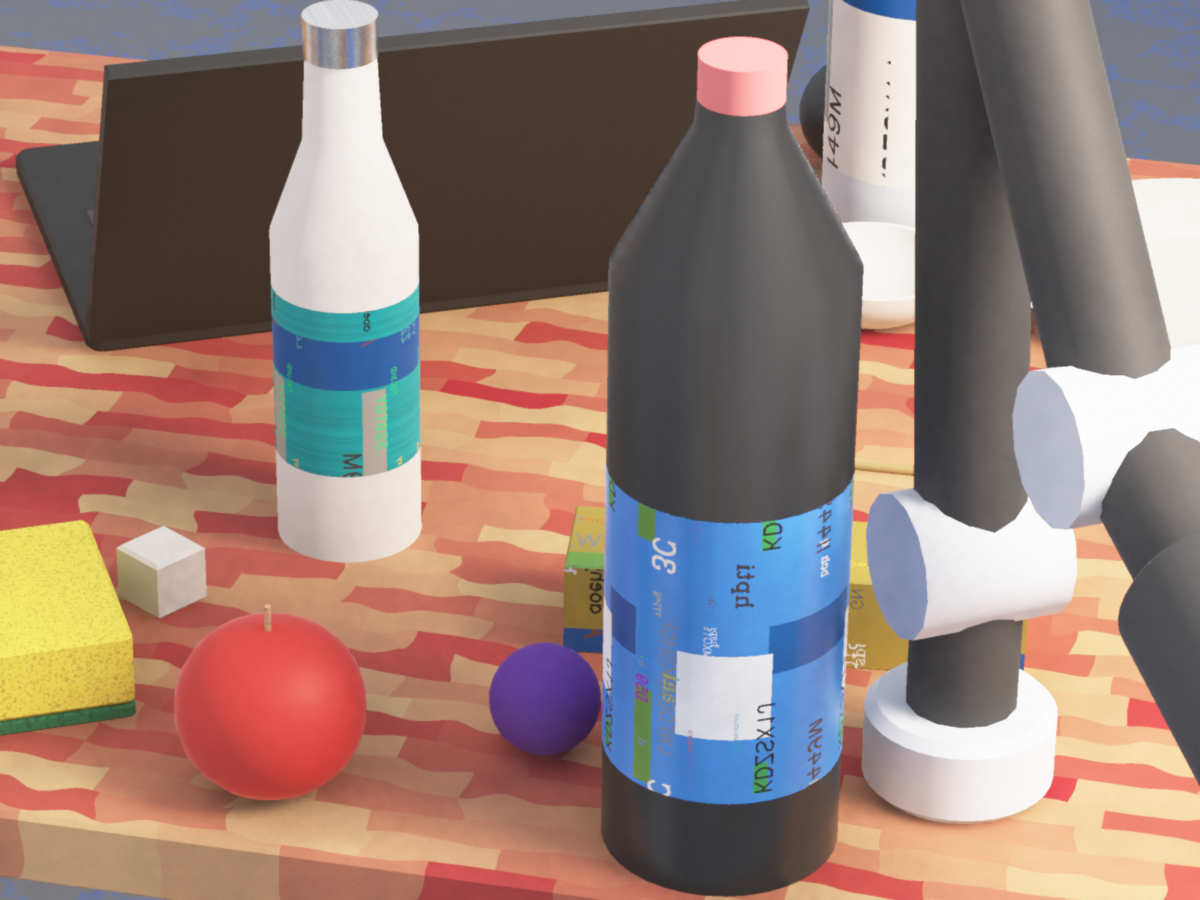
range to the bottle at (345, 311) (meters): 1.65
shallower of the cube at (161, 572) and the spot at (848, 121): cube at (161, 572)
the ball at (544, 699) z-depth (meters): 1.55
